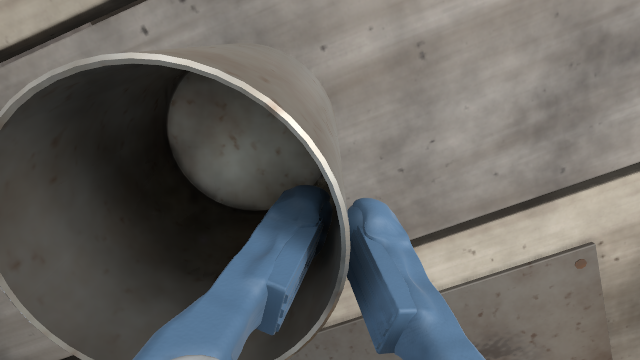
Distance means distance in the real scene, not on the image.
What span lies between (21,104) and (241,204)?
0.427 ft

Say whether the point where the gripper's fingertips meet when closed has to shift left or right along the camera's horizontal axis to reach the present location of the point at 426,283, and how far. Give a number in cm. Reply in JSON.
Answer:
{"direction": "right", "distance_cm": 2.3}

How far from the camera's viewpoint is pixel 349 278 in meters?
0.110

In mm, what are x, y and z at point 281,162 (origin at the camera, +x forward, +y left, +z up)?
(195, 19, 9)

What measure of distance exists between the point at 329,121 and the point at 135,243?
0.274ft

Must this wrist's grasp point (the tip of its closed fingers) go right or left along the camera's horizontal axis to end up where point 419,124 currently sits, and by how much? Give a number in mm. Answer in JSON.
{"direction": "right", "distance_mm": 56}

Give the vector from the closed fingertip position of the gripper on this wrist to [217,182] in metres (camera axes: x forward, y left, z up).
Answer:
(0.077, 0.057, 0.011)

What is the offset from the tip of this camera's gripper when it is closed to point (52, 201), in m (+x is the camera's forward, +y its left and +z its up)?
(-0.012, 0.081, 0.006)

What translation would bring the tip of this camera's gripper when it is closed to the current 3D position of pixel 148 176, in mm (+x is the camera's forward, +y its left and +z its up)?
(45, 79, 14)

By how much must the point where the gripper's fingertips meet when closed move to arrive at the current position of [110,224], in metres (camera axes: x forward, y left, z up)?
(0.012, 0.077, -0.003)

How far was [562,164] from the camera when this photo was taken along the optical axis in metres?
0.242

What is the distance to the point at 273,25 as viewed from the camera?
21.0 centimetres

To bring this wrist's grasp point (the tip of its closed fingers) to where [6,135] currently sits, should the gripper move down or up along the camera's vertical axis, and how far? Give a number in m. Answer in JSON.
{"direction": "up", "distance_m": 0.022}

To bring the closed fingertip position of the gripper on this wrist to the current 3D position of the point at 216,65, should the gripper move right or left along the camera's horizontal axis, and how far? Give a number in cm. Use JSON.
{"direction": "left", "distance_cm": 2.5}

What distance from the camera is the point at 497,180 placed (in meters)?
0.245

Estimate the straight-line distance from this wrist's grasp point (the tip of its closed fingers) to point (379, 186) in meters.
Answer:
0.128

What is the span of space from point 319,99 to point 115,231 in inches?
3.37

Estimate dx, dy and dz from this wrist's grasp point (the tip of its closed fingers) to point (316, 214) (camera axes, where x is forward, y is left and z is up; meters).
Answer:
(-0.018, 0.005, 0.003)

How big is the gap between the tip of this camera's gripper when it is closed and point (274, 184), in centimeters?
8.2

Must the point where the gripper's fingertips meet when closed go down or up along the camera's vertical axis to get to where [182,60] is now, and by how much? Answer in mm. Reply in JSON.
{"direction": "up", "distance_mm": 36}
